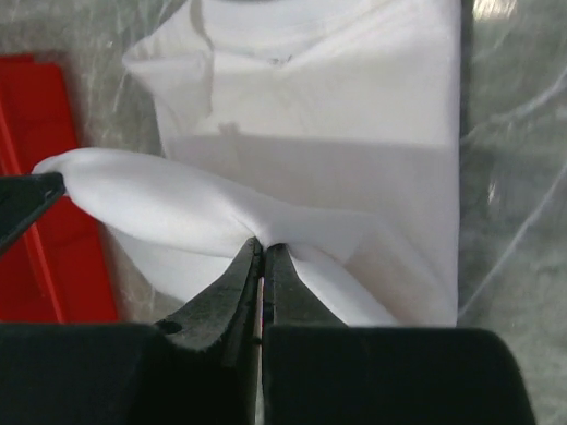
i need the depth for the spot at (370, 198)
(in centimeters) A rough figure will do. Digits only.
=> 27
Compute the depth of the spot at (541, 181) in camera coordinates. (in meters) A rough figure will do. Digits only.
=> 0.22
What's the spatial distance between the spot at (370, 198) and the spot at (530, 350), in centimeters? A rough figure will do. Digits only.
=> 13
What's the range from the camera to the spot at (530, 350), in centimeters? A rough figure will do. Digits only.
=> 25
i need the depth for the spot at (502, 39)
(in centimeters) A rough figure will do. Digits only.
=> 21
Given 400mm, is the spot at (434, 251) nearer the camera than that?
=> Yes
